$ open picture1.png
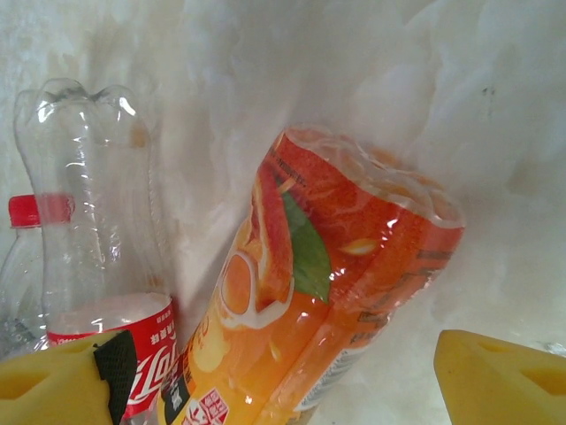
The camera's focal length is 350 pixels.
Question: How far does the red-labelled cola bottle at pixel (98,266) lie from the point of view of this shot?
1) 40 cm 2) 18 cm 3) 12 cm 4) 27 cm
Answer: 2) 18 cm

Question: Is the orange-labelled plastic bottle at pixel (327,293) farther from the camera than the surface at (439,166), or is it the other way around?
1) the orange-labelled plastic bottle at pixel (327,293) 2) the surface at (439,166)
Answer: 2) the surface at (439,166)

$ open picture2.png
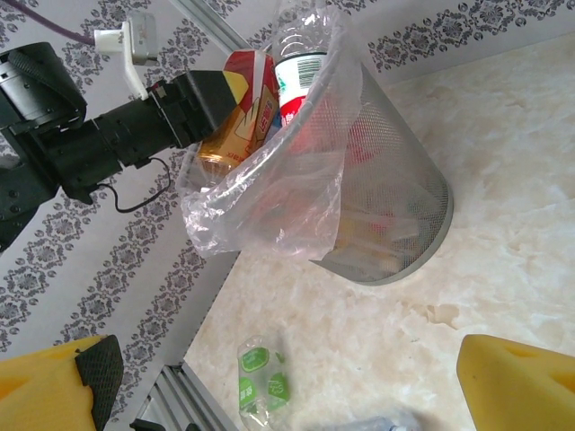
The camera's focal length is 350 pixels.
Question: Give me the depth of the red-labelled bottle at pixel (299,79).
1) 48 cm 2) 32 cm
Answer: 2) 32 cm

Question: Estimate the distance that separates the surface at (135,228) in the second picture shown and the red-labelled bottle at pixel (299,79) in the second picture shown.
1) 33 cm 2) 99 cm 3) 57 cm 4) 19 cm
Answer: 3) 57 cm

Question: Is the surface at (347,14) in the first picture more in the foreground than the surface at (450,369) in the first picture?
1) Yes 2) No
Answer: 2) No

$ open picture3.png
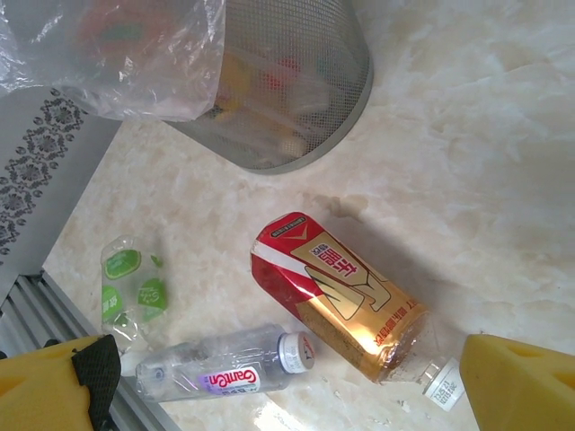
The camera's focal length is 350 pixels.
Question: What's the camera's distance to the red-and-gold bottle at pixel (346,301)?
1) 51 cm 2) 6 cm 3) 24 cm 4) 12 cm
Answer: 3) 24 cm

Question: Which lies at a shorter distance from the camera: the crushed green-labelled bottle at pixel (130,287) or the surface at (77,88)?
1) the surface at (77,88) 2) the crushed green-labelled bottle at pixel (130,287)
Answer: 1) the surface at (77,88)

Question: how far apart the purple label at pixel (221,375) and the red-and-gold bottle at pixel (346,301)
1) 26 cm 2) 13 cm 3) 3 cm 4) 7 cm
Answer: 2) 13 cm

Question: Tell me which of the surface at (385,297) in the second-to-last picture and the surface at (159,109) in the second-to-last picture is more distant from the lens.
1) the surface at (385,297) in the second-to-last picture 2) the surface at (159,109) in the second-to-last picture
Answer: 1) the surface at (385,297) in the second-to-last picture

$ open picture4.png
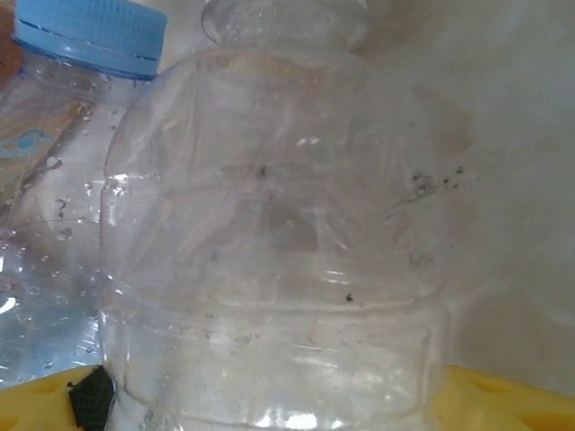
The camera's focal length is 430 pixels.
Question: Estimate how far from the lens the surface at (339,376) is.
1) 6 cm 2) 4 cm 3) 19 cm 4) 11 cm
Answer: 4) 11 cm

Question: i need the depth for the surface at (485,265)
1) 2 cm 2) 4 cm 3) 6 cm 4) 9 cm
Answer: 4) 9 cm

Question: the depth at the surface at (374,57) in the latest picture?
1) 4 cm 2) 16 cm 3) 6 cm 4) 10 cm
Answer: 4) 10 cm

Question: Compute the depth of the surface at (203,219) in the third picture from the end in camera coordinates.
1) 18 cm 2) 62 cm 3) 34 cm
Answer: 3) 34 cm

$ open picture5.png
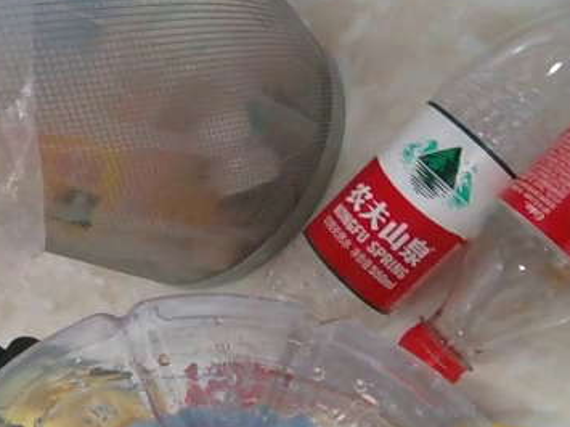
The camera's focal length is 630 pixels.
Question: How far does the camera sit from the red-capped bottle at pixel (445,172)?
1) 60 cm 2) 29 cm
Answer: 2) 29 cm

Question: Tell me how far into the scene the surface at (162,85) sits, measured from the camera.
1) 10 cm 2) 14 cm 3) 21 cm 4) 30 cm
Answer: 4) 30 cm

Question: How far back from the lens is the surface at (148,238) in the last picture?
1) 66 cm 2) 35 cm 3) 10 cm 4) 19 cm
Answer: 2) 35 cm

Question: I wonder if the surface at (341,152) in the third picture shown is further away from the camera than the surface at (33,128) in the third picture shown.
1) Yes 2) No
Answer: 2) No

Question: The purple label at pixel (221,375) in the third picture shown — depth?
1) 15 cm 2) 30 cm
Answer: 2) 30 cm

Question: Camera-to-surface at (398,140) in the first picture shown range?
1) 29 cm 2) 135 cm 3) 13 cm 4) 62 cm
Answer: 3) 13 cm

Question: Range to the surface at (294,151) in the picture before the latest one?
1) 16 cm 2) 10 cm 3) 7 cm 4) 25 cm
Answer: 2) 10 cm

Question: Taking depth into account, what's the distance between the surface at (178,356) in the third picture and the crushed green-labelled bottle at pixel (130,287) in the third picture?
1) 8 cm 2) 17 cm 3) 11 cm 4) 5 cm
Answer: 3) 11 cm

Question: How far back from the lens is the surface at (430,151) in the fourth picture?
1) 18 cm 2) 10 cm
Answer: 2) 10 cm

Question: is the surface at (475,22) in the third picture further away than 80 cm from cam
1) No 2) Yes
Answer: 1) No

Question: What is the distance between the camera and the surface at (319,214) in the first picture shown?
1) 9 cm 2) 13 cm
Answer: 1) 9 cm

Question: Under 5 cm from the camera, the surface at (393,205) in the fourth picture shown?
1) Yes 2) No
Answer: 2) No

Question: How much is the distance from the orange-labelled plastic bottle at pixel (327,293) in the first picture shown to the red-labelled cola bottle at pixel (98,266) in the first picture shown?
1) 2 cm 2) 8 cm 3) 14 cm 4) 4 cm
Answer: 3) 14 cm

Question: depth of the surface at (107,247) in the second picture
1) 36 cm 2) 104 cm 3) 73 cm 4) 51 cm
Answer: 3) 73 cm

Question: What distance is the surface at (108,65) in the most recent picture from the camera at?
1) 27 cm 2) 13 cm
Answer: 1) 27 cm

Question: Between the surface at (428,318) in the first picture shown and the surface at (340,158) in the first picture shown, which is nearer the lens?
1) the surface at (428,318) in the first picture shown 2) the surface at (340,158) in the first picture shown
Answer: 2) the surface at (340,158) in the first picture shown

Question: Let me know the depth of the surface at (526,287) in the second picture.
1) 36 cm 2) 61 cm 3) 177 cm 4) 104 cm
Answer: 1) 36 cm

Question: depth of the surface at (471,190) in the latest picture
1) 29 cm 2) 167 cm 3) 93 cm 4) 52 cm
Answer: 1) 29 cm

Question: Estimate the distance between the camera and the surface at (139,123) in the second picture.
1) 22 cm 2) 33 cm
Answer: 2) 33 cm

